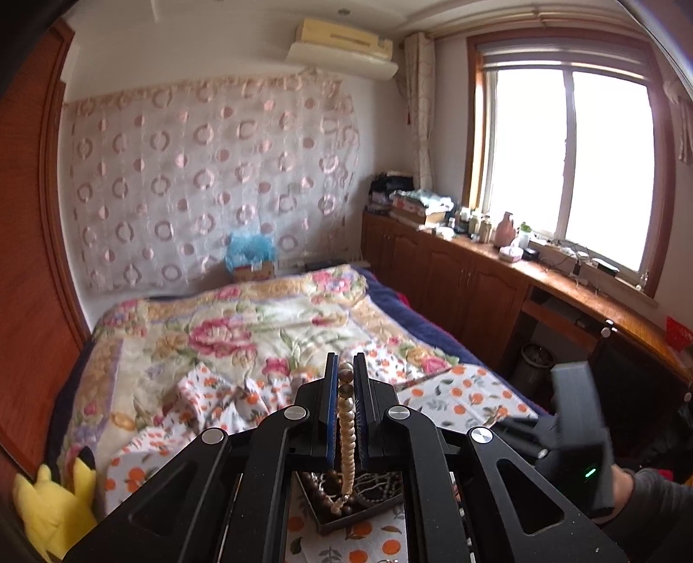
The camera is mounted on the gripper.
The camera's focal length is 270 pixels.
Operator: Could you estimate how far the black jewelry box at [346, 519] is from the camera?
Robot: About 19.3 cm.
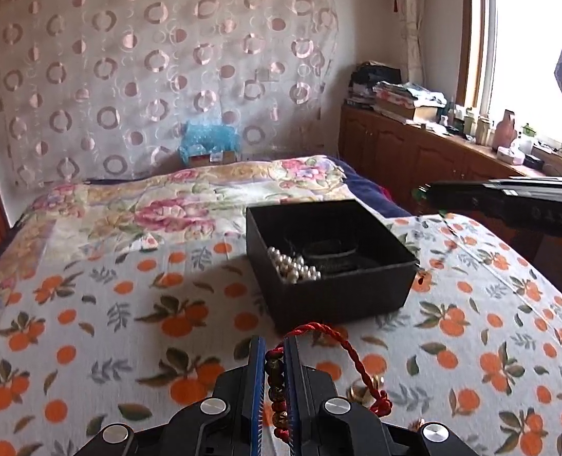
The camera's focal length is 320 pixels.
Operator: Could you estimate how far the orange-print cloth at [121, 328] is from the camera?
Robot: About 24.2 cm.
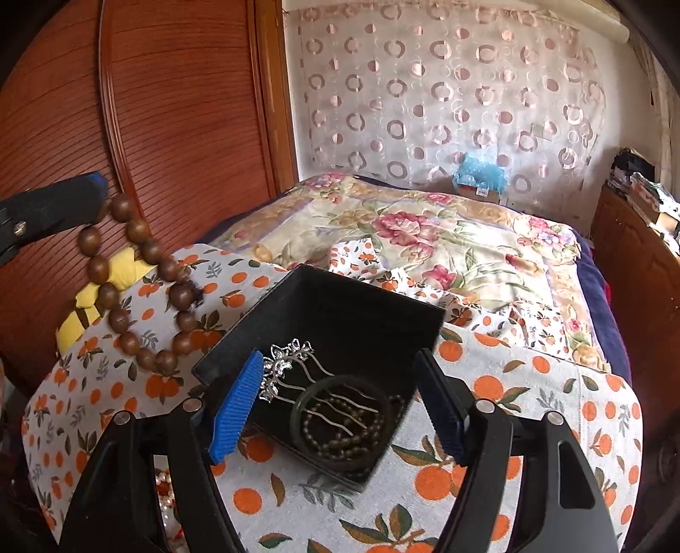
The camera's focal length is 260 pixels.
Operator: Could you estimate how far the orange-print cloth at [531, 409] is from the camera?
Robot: About 15.3 cm.
